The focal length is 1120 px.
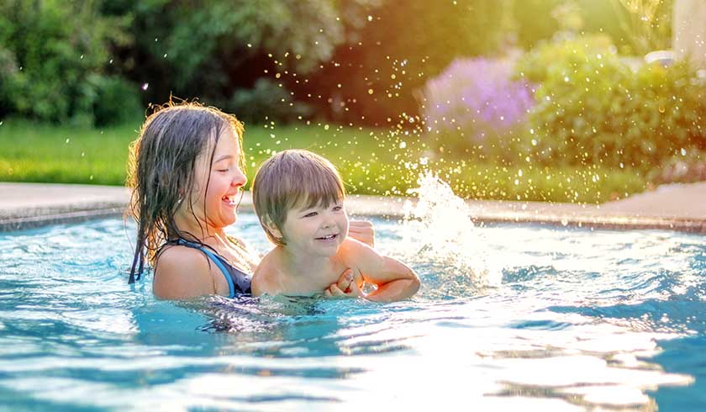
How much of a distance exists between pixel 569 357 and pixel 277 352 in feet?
3.11

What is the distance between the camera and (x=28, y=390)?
10.4ft

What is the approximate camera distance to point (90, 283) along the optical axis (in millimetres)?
5289

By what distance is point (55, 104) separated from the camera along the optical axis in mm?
15852

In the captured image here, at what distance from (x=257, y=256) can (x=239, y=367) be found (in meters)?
1.76

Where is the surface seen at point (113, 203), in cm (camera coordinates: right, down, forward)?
(-169, -2, 786)

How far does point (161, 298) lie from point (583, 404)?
5.98 feet

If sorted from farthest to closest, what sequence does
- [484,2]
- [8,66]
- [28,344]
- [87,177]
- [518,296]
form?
[484,2]
[8,66]
[87,177]
[518,296]
[28,344]

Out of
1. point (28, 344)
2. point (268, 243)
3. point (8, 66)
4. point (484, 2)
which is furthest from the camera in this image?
point (484, 2)

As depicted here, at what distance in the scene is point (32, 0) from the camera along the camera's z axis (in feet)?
51.1

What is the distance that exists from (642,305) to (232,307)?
1.68 meters

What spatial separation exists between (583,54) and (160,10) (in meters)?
8.56

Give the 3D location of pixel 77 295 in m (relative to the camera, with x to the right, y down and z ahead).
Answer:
(-1.20, 0.39, 4.89)

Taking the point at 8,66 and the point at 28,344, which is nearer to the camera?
the point at 28,344

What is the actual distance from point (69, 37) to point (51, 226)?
9.05 meters

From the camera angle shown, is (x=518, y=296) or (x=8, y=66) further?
(x=8, y=66)

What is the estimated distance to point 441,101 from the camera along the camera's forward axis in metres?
12.0

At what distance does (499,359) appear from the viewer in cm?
361

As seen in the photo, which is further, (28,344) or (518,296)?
(518,296)

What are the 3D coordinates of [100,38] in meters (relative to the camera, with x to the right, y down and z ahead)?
(-3.64, -2.41, 16.11)

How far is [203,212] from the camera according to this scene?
4367 millimetres

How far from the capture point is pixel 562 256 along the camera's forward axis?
20.7 ft

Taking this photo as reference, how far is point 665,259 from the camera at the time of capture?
19.8 ft
